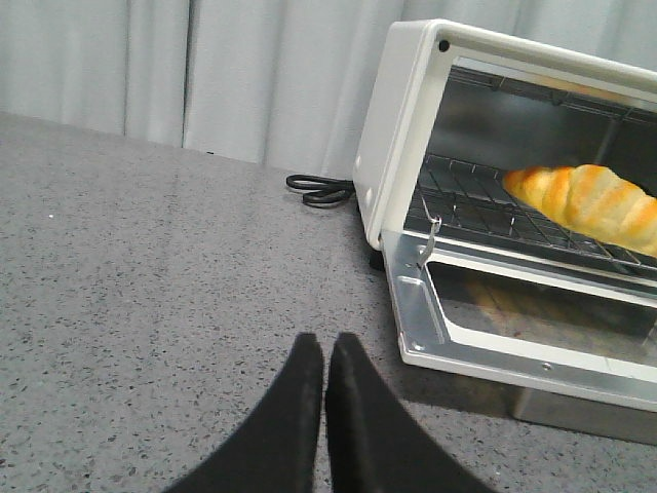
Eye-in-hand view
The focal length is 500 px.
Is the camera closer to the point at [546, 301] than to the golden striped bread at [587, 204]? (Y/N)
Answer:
N
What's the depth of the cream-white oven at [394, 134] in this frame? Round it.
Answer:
15 inches
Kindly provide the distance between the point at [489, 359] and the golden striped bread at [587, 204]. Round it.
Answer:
7 inches
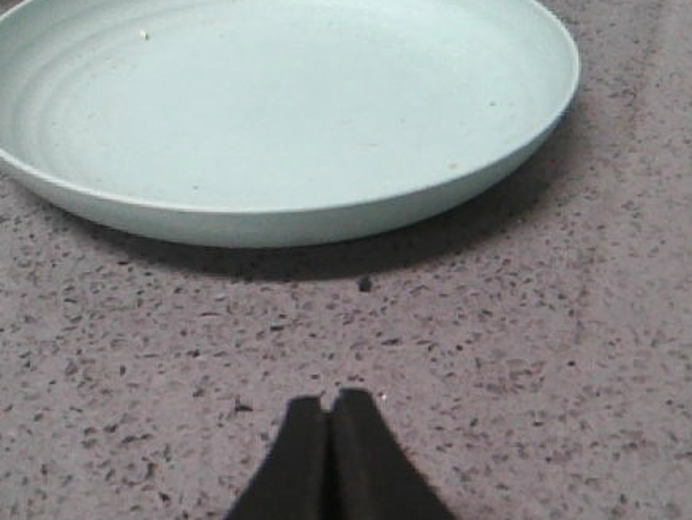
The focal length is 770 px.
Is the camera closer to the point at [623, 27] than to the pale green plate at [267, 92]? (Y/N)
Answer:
N
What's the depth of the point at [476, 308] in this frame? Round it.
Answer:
8 inches
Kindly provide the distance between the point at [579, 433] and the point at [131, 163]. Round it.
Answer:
6 inches
